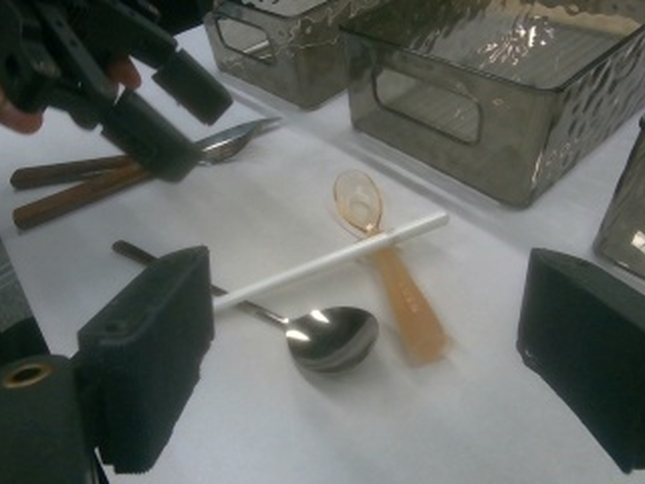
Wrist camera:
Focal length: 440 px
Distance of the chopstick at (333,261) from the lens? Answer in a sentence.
It's roughly 24.1 cm from the lens.
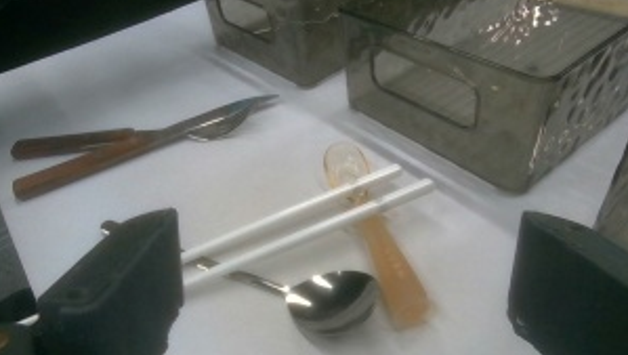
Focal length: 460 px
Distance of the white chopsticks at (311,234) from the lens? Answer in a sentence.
It's roughly 24.4 cm from the lens.
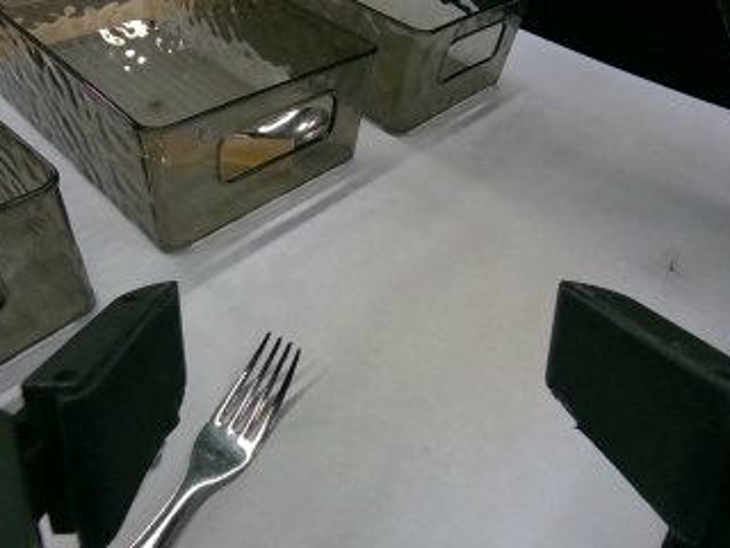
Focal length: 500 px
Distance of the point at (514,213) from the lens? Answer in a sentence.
It's roughly 32.9 cm from the lens.
